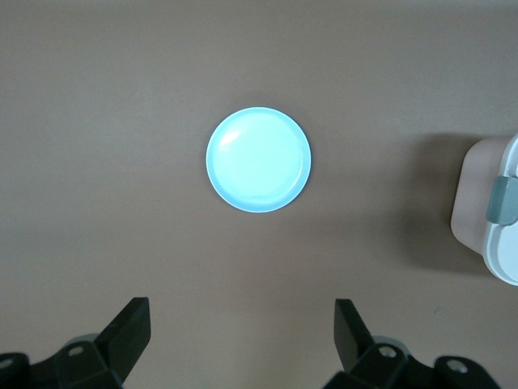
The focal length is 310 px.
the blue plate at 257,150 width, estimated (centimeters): 18.5
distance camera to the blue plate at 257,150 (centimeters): 56.8
